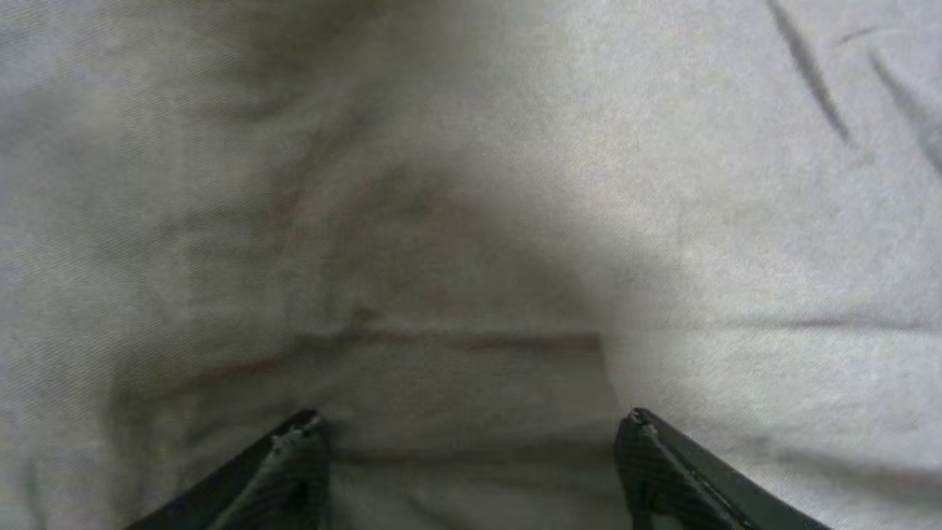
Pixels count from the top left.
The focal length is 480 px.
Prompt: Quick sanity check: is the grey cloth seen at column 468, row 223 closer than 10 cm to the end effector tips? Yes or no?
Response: Yes.

